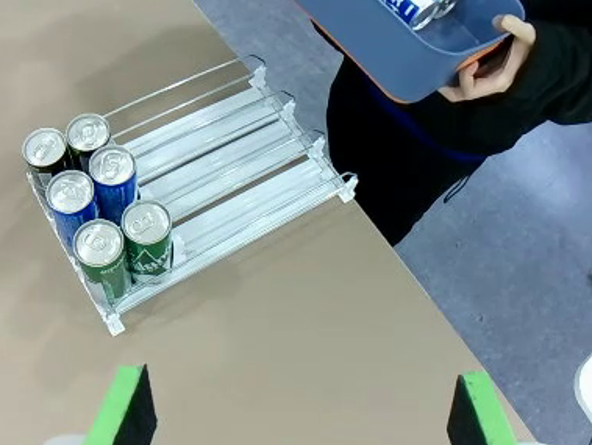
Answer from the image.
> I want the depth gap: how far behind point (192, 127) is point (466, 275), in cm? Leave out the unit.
104.6
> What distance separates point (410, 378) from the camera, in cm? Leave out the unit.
68.8
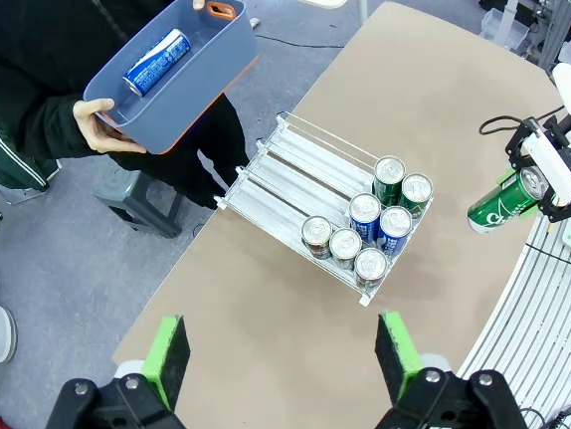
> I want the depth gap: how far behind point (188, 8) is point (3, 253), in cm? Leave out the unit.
137.9
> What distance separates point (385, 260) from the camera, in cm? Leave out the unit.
54.3
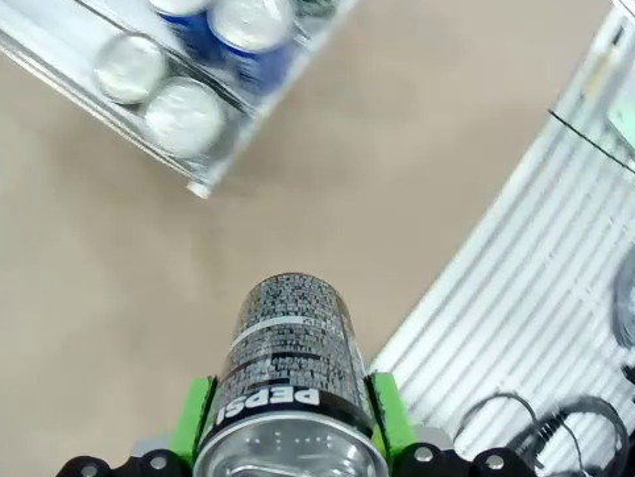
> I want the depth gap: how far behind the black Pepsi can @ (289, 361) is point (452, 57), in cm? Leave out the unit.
30.0
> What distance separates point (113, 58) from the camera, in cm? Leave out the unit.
28.5
